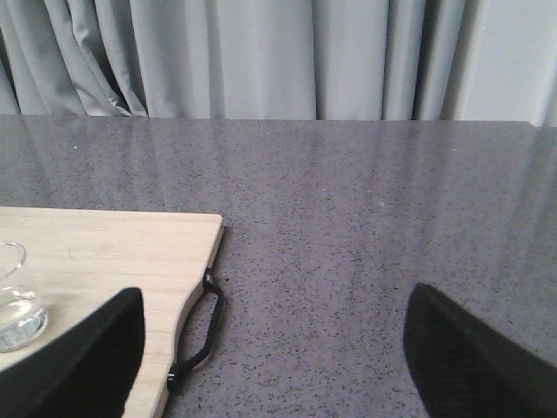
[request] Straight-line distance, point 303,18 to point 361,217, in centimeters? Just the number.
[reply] 35.4
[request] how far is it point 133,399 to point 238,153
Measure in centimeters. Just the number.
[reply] 52.9
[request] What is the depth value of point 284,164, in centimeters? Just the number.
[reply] 58.9
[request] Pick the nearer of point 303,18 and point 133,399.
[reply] point 133,399
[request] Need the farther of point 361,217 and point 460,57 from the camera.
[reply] point 460,57
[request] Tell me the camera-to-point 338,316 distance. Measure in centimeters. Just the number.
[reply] 34.6
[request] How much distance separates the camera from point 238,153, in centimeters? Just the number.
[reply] 61.8
